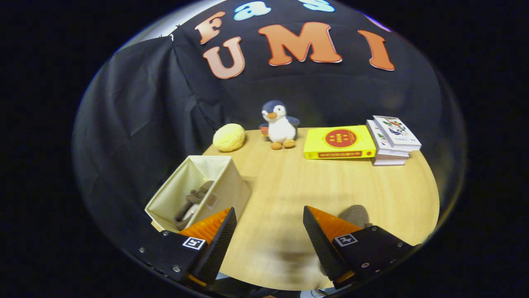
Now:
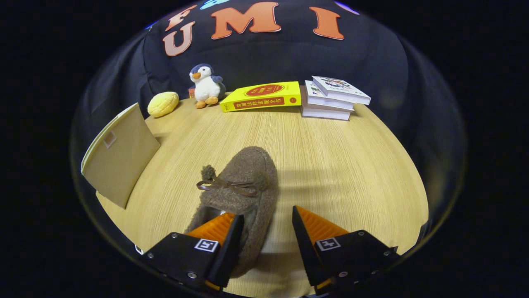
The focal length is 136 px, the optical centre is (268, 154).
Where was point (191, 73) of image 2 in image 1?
[266, 112]
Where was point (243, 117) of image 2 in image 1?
[327, 166]
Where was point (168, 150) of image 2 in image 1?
[265, 198]
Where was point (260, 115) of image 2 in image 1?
[341, 164]
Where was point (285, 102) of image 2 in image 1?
[362, 155]
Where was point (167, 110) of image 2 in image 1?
[237, 146]
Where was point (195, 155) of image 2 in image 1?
[299, 207]
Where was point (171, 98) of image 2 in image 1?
[240, 134]
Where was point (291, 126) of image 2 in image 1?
[368, 177]
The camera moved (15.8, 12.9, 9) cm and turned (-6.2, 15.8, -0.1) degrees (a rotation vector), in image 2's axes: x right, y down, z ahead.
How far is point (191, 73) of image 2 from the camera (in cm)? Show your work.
Same point in image 1: (266, 112)
Lens distortion: too large to triangulate
Depth by eye ≈ 38.3 cm
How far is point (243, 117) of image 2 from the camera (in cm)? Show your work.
Same point in image 1: (327, 166)
Lens distortion: too large to triangulate
Depth by eye ≈ 39.6 cm
